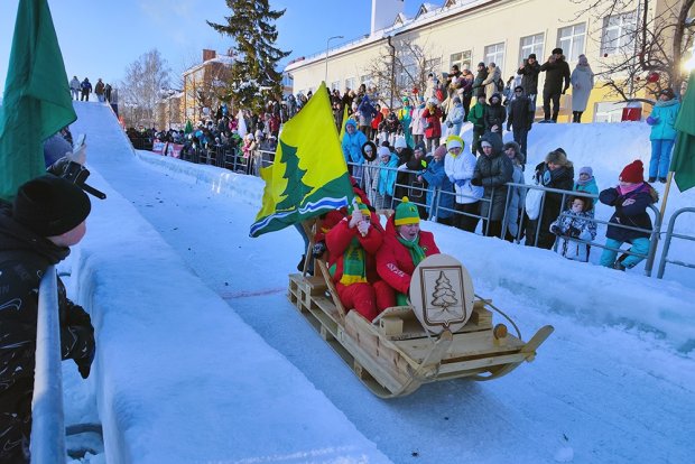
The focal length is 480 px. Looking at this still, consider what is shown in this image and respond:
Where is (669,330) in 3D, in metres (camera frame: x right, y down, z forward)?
(2.39, 0.73, 3.57)

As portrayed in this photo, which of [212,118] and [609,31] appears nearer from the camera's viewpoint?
[609,31]

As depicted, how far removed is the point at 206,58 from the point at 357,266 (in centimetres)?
5769

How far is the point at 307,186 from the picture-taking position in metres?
4.02

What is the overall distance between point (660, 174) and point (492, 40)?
14550mm

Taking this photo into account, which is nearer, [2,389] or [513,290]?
[2,389]

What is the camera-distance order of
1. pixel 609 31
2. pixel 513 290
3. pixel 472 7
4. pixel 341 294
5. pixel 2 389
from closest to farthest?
pixel 2 389 < pixel 341 294 < pixel 513 290 < pixel 609 31 < pixel 472 7

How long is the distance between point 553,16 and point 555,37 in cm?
81

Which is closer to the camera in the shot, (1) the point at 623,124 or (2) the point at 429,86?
(1) the point at 623,124

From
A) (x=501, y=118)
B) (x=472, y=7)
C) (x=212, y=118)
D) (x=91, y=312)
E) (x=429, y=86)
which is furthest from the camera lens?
(x=212, y=118)

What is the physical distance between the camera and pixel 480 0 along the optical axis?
21031mm

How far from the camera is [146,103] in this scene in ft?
190

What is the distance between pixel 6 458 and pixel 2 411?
8.4 inches

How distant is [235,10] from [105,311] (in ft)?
103

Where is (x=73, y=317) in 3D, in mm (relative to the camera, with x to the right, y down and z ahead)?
(-1261, 395, 2219)

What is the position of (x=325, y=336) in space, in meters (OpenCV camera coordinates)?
(-0.17, 0.81, 3.71)

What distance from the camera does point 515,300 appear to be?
183 inches

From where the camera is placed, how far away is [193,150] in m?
20.5

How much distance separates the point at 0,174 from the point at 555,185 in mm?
5680

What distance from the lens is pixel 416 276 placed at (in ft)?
9.37

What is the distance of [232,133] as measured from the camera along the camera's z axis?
19.2 meters

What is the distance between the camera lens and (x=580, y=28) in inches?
721

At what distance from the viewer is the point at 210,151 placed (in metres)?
18.7
